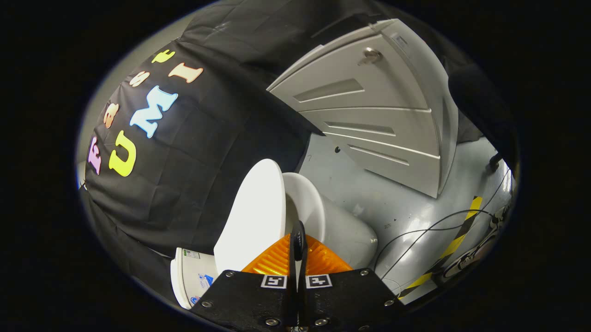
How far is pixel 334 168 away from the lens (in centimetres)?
81.7

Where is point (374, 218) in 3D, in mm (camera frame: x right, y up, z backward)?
(291, -211, -520)

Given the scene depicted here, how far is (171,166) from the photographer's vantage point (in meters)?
0.708

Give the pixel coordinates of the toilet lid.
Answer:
(254, 216)

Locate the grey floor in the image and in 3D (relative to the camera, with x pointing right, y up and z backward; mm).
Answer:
[406, 203], at (390, -131, -450)

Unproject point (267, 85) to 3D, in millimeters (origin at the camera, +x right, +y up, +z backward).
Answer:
(-245, 746, -941)

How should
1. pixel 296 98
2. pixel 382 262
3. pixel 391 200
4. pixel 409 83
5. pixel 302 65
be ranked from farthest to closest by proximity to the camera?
1. pixel 391 200
2. pixel 382 262
3. pixel 296 98
4. pixel 302 65
5. pixel 409 83

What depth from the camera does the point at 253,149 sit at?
3.196 ft

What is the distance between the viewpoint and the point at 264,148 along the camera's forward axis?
3.332ft

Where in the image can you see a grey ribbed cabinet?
(370,111)

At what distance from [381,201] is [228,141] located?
36.75 inches

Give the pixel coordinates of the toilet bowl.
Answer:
[341, 226]

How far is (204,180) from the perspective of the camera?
832mm

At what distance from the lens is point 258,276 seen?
65 mm

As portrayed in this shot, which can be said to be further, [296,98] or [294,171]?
[294,171]

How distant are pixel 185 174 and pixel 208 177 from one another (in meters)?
0.169

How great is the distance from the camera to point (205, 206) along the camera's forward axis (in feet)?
2.771

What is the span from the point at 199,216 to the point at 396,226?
3.646 feet

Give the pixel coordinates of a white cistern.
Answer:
[191,276]

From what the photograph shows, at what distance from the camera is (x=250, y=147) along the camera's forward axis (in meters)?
0.960

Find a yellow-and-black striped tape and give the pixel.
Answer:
(461, 231)

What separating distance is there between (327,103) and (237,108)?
847mm
